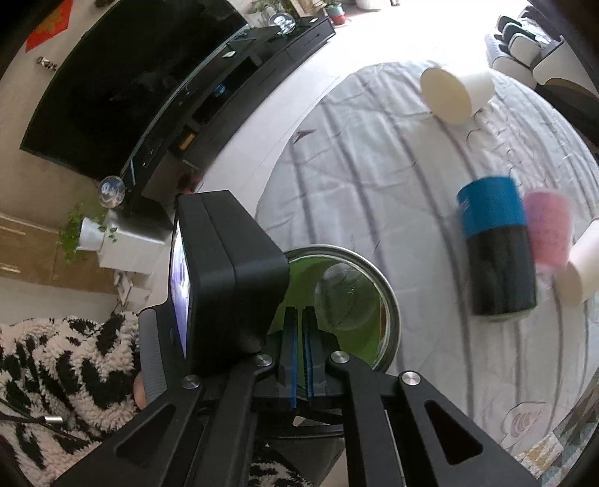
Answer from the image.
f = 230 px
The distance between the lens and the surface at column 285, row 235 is 9.9 inches.
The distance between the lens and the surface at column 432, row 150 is 7.8 inches.
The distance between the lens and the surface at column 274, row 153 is 46.1 inches.
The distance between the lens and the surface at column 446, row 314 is 6.8 inches.
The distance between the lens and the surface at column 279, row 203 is 10.3 inches.
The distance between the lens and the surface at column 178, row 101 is 42.6 inches.
